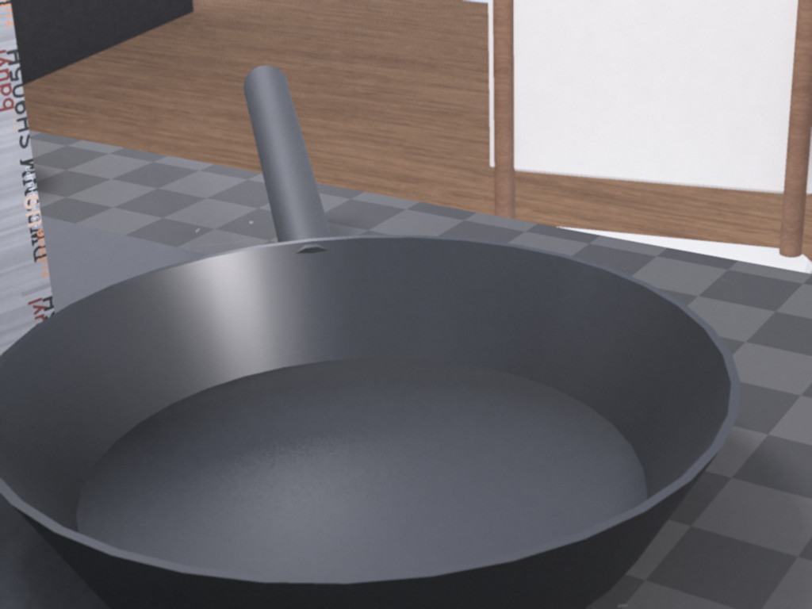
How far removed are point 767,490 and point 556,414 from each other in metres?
0.081

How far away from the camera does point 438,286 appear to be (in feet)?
1.841

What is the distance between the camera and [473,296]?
556 millimetres

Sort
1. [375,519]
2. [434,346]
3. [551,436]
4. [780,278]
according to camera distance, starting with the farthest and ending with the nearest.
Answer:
[780,278], [434,346], [551,436], [375,519]

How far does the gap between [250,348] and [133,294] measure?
0.050 m

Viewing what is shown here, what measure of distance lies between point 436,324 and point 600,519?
0.135 meters

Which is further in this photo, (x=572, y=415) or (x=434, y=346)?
(x=434, y=346)

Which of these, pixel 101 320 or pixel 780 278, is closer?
pixel 101 320

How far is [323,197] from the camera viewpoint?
0.755 meters

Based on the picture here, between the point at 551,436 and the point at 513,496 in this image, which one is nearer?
the point at 513,496

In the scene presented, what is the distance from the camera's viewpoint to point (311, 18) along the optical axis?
5.386 m

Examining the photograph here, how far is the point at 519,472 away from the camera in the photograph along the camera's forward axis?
18.79 inches

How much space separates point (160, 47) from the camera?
5027mm

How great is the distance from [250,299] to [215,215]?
0.187 meters

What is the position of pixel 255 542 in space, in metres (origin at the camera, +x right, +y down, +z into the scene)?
(-0.046, 0.073, 0.443)

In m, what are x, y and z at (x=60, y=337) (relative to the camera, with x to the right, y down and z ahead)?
(-0.121, 0.011, 0.503)

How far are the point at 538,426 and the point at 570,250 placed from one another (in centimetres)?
18.4

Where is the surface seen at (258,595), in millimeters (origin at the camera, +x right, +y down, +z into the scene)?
(-37, 72, 358)

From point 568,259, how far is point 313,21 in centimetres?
492.0

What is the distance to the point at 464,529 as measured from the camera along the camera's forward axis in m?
0.446

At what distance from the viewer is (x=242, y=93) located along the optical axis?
442.2 cm

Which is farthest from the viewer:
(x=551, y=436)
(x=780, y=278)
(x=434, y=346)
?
(x=780, y=278)

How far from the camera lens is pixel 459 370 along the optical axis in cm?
54.9
